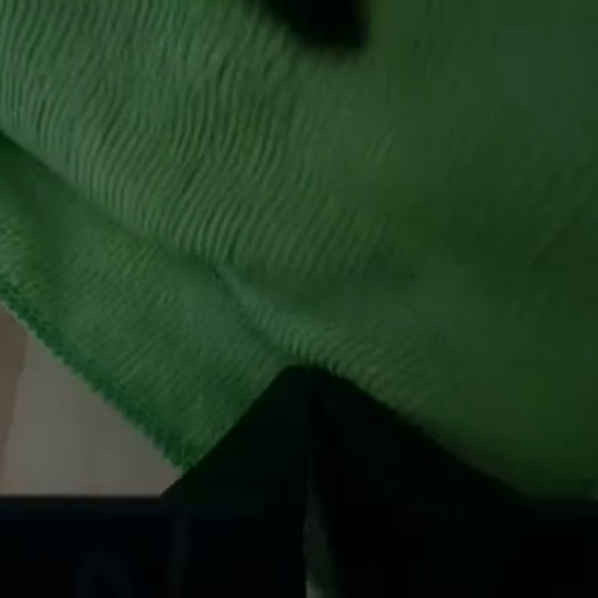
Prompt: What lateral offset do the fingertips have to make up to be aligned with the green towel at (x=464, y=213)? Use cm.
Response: right: 2.2

